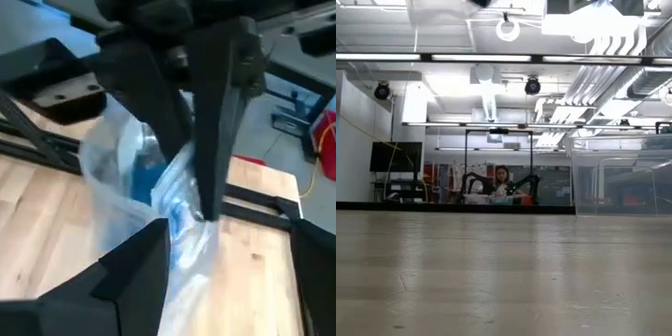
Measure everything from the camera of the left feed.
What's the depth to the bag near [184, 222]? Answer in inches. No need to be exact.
5
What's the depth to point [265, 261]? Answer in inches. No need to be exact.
26
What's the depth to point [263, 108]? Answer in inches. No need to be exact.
106
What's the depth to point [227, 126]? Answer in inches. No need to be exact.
6
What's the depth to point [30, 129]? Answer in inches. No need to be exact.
24
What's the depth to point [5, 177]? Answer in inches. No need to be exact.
25
